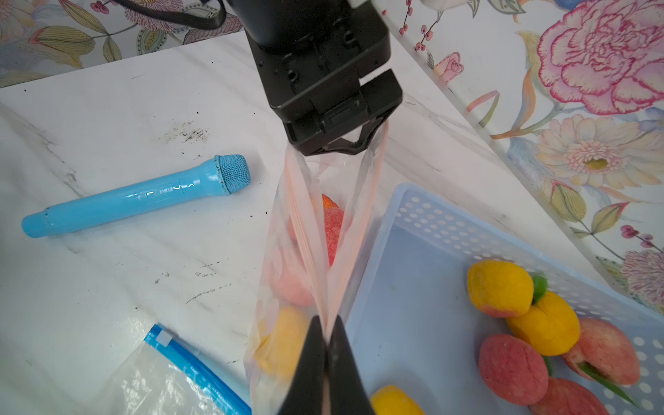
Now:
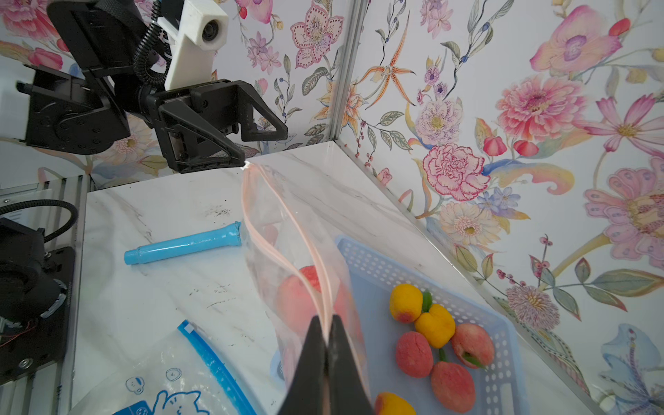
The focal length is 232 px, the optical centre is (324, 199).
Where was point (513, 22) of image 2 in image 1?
out of view
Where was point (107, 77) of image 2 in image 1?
out of view
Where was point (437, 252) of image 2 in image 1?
[526, 195]
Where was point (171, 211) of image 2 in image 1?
[106, 135]
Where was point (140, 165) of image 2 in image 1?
[40, 46]
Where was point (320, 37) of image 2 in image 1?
out of view
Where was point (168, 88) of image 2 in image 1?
out of view
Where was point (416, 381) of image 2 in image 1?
[507, 399]
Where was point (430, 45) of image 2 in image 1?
out of view
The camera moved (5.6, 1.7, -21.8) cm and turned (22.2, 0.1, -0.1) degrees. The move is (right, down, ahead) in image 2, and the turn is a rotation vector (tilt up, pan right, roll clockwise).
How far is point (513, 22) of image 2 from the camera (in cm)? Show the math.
In image 1: out of view, so can't triangulate
Estimated depth ≈ 40.7 cm
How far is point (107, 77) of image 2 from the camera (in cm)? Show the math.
In image 1: out of view, so can't triangulate
Estimated depth ≈ 23.3 cm
